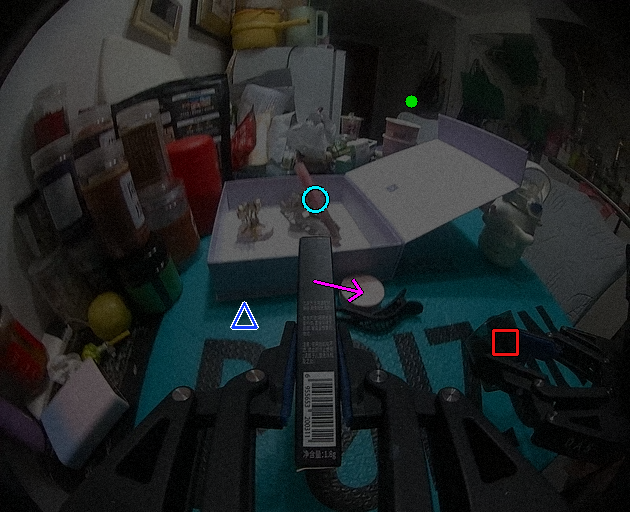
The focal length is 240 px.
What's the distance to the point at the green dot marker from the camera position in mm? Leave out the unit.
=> 2166
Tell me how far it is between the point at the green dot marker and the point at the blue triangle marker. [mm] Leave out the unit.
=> 3011
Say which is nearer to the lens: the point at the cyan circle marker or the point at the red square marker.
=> point at the red square marker
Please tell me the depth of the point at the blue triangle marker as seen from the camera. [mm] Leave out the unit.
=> 254
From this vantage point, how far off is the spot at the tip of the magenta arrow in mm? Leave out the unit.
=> 260
